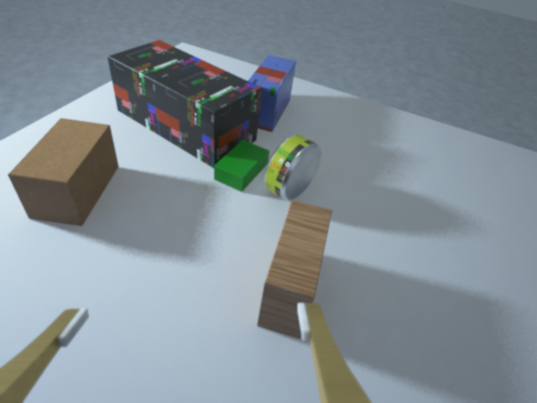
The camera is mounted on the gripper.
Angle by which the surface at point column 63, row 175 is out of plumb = 90°
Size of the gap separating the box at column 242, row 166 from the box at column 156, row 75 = 0.5 centimetres
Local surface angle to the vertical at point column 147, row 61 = 90°
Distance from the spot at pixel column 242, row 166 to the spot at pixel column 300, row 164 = 9.0 centimetres
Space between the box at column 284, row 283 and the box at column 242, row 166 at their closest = 10.3 centimetres
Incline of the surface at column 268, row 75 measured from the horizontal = 0°
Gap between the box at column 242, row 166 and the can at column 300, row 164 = 2.9 centimetres
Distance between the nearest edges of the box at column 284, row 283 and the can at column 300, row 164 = 5.7 centimetres
